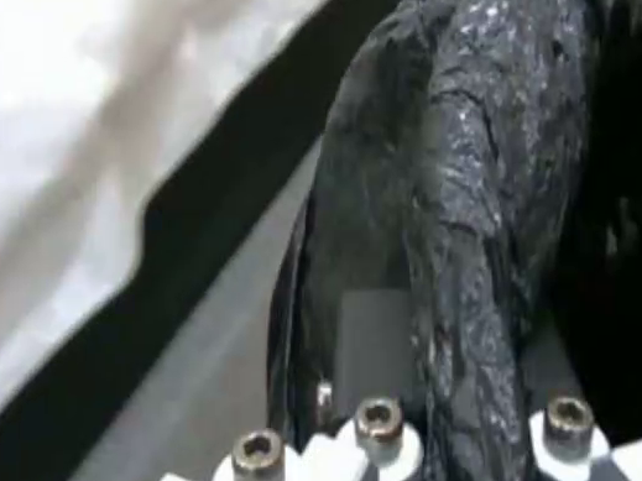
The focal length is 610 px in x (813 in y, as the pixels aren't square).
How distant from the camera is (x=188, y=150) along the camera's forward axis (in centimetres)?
31.2

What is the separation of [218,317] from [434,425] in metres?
0.306

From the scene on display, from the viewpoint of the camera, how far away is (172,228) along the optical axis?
1.117 feet

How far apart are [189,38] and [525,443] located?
0.246 meters

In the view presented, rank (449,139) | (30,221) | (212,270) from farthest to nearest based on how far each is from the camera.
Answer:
(212,270) > (30,221) > (449,139)

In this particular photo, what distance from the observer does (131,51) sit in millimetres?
249

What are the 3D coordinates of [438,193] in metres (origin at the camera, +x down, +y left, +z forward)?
(-0.006, -0.020, 0.101)

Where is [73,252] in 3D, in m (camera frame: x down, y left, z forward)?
(0.004, 0.100, 0.253)

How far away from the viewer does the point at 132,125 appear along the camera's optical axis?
265mm

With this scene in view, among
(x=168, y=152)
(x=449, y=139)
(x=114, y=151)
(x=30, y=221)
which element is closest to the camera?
(x=449, y=139)

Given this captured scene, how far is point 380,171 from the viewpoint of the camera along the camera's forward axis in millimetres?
133

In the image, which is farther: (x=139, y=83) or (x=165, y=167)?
(x=165, y=167)

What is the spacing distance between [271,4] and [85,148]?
0.450 feet

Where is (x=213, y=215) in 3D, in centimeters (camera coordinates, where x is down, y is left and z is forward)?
(-1.1, 6.4, 36.8)

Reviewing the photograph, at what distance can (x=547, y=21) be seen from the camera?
4.57 inches

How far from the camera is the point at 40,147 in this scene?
0.219m

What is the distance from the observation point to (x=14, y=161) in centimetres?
21.3

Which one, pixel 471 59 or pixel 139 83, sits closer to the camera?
pixel 471 59

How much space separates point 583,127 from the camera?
116mm

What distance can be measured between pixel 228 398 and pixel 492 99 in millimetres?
320

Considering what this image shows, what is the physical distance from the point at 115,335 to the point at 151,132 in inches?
3.55

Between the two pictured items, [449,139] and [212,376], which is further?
[212,376]

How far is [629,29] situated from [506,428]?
0.084 meters
